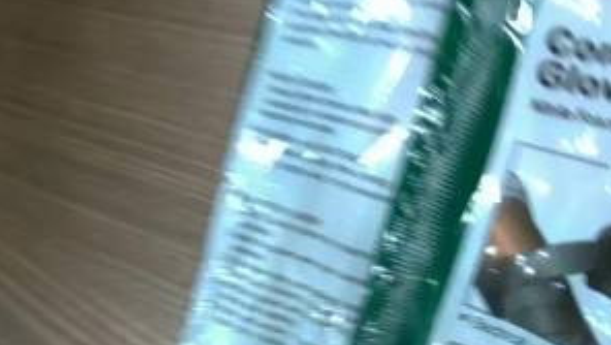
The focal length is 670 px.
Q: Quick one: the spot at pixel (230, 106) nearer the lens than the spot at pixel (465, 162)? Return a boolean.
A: false
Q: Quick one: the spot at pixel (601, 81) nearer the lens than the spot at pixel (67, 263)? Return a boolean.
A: true
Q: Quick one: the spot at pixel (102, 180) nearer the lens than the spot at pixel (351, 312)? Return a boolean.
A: false
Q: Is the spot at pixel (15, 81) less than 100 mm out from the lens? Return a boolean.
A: false
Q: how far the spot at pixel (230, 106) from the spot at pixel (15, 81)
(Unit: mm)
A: approximately 104 mm
